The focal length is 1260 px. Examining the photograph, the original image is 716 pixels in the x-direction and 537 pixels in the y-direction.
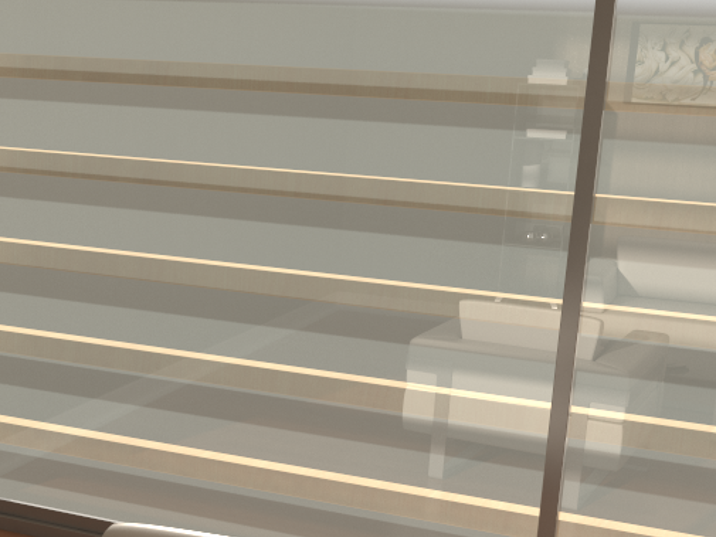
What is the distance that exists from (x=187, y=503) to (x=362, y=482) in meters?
0.61

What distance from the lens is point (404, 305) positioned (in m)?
3.72

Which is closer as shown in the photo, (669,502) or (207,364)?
(669,502)

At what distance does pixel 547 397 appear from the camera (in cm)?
363

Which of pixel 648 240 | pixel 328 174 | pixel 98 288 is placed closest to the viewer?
pixel 648 240

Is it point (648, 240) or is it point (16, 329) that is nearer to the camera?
point (648, 240)

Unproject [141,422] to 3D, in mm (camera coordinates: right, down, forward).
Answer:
(-707, 504, 4045)

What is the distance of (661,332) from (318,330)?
0.99 metres

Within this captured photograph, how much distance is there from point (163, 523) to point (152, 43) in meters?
1.54

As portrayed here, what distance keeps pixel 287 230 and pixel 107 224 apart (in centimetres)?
62

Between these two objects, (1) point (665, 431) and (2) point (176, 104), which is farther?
(2) point (176, 104)

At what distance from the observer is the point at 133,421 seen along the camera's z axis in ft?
13.3

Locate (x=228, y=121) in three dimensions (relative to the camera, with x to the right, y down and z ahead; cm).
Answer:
(-39, -44, 382)

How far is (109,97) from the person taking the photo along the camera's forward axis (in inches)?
155

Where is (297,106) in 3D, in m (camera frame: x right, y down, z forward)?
(-0.18, -0.47, 3.75)

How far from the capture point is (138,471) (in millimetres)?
4071

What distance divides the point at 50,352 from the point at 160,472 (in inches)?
21.7

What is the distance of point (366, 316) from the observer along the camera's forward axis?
377 cm

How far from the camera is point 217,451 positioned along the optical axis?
13.0 ft

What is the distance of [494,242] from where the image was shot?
3.62 m

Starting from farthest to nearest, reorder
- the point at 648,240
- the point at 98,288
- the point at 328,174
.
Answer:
the point at 98,288 → the point at 328,174 → the point at 648,240

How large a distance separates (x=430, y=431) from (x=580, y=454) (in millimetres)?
440

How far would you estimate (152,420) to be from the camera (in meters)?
4.03
